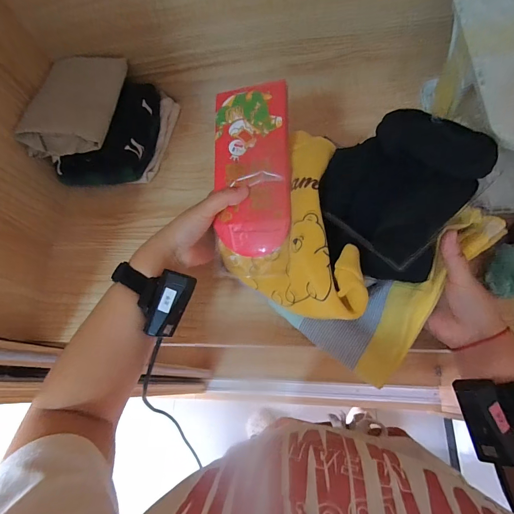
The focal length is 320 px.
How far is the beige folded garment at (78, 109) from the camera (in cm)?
50.9
